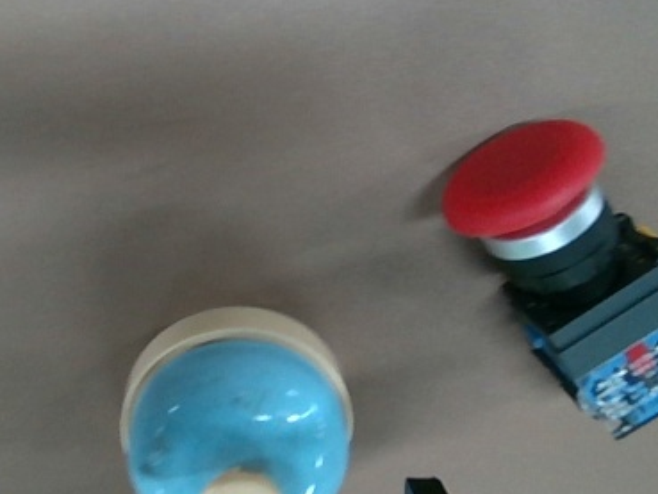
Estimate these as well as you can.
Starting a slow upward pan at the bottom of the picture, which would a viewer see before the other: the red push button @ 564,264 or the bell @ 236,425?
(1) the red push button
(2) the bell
(2)
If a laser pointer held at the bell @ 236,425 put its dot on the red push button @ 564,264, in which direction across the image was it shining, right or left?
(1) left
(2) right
(2)
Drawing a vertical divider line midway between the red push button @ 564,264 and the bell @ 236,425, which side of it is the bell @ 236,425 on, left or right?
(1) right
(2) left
(2)
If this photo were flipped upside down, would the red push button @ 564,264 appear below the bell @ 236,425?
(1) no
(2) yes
(2)
